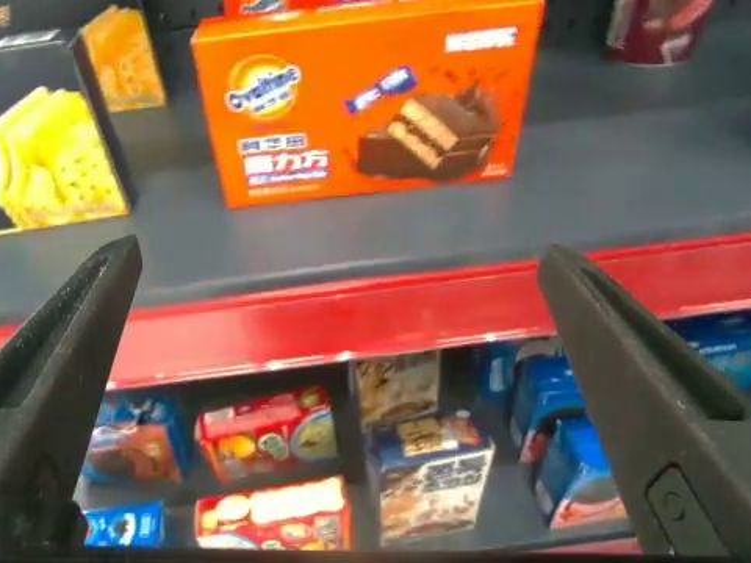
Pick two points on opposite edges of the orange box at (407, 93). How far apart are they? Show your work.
Physical size ≈ 16.6 cm
Edge pixels: (206, 115), (530, 80)
Size in pixels = √((530 - 206)² + (115 - 80)²) = 326 px
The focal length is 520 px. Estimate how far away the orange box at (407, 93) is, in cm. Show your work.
Distance = focal length × physical size / size in pixels = 520 × 16.6 / 326 = 26.5 cm
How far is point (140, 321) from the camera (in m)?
0.25
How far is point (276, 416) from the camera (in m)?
0.56
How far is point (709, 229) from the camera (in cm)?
25.3
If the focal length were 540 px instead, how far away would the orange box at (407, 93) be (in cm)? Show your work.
Distance = focal length × physical size / size in pixels = 540 × 16.6 / 326 = 27.5 cm
